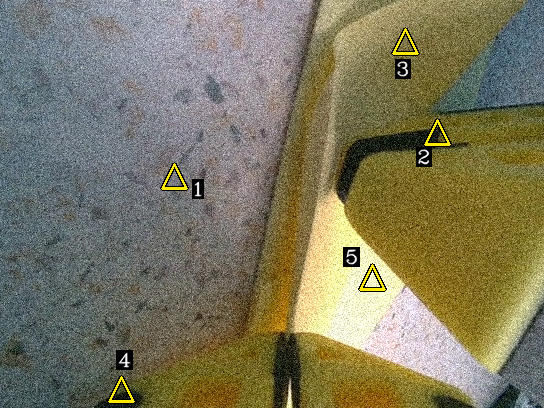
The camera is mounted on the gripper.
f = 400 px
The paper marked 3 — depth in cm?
roughly 9.5 centimetres
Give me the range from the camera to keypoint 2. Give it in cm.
roughly 9.1 centimetres
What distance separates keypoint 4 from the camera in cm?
roughly 6.4 centimetres
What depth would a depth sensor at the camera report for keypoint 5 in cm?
roughly 12.7 centimetres
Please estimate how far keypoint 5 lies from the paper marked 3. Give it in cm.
roughly 7.1 centimetres
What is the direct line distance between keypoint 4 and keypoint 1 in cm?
roughly 3.6 centimetres
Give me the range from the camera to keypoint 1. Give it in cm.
roughly 6.9 centimetres
